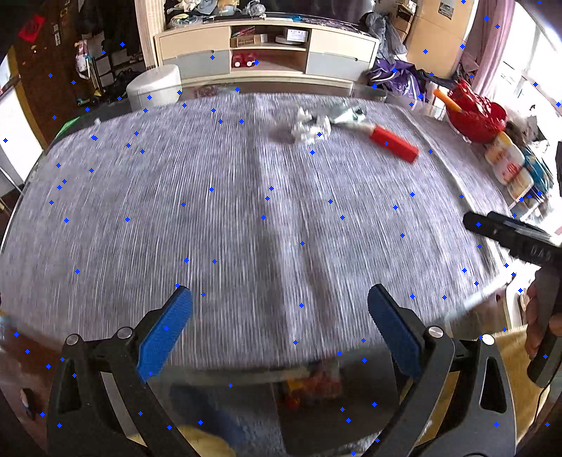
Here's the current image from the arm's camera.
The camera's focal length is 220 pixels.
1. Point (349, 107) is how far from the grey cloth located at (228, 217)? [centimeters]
roughly 24.9 cm
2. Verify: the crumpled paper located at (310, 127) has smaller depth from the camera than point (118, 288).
no
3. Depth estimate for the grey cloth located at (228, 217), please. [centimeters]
roughly 20.0 cm
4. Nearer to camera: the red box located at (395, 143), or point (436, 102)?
the red box located at (395, 143)
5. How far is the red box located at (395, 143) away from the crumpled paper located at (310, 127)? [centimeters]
roughly 13.3 cm
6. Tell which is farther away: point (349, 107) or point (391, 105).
point (391, 105)
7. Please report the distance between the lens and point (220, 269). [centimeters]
roughly 17.3 cm
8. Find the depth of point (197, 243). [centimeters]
roughly 18.3 cm
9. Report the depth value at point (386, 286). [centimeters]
roughly 17.5 cm
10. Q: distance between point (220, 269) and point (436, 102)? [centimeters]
roughly 190.7 cm
